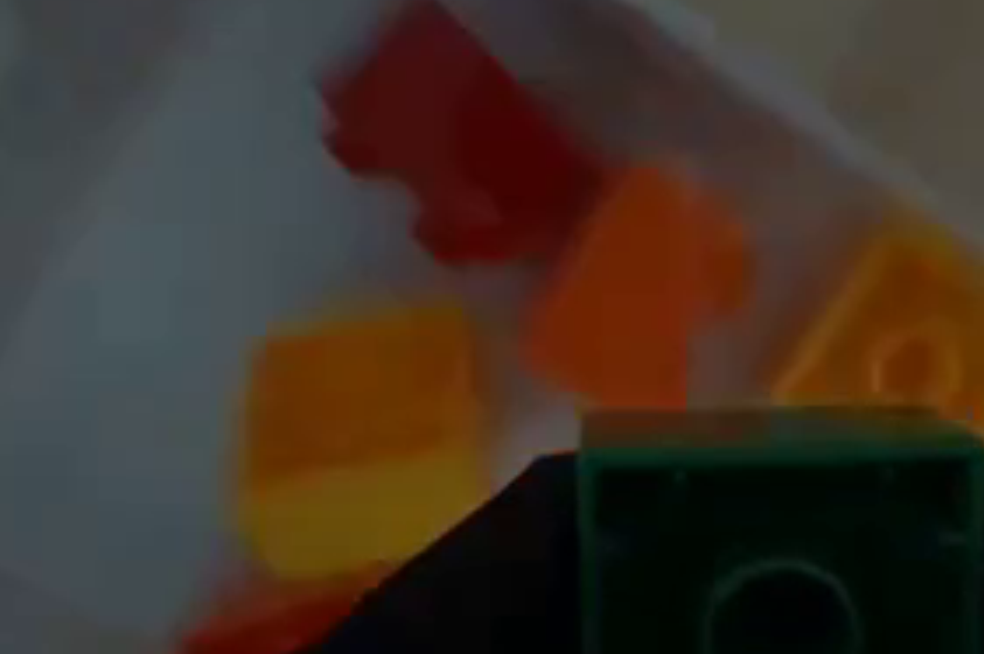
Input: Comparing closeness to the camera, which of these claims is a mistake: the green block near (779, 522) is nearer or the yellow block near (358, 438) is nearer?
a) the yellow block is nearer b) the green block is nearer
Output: a) the yellow block is nearer
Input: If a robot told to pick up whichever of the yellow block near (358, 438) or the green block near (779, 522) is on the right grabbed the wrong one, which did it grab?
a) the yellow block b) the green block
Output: a) the yellow block
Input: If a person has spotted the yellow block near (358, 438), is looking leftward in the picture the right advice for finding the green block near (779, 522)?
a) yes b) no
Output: b) no
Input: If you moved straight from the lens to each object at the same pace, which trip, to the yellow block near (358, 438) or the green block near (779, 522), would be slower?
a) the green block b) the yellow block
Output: b) the yellow block
